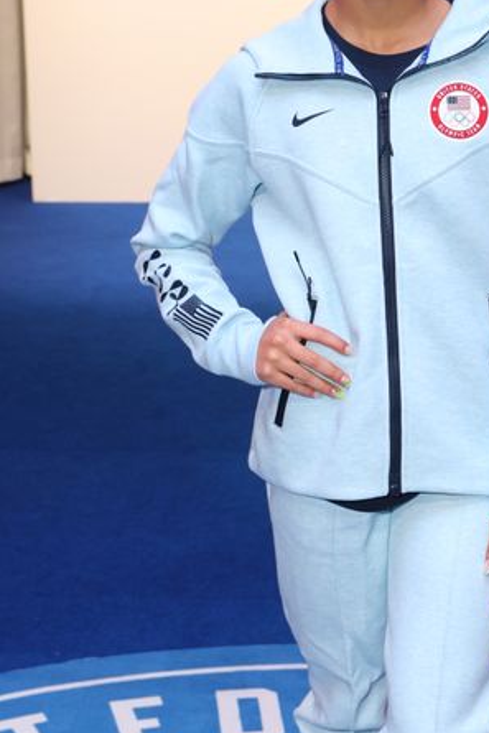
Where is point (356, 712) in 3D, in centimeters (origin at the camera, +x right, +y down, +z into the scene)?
(14, 44, 244)

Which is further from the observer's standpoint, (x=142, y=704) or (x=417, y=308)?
(x=142, y=704)

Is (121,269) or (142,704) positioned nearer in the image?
(142,704)

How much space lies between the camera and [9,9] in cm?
873

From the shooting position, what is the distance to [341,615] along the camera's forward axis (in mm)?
2374

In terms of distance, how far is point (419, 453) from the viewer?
2248mm

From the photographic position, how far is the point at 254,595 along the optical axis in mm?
4092

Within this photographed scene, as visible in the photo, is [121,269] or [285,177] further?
[121,269]

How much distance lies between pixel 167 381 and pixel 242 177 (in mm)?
3312

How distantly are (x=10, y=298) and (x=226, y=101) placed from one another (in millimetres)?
4462

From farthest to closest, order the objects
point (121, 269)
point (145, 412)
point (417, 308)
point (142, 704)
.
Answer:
point (121, 269) → point (145, 412) → point (142, 704) → point (417, 308)

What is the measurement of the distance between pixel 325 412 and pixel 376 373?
8 cm

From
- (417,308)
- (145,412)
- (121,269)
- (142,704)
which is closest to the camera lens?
(417,308)

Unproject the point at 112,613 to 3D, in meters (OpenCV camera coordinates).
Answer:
(-0.27, 0.51, 4.00)

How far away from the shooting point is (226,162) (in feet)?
7.82

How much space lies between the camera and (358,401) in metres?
2.25

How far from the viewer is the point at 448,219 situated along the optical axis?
2.20 m

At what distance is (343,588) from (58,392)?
10.9ft

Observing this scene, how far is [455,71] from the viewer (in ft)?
7.23

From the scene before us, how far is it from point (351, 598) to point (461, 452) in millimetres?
252

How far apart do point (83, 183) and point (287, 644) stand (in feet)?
15.5

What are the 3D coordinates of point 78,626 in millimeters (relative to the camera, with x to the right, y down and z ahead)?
(-340, 533, 3938)

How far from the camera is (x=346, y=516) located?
2.31 metres
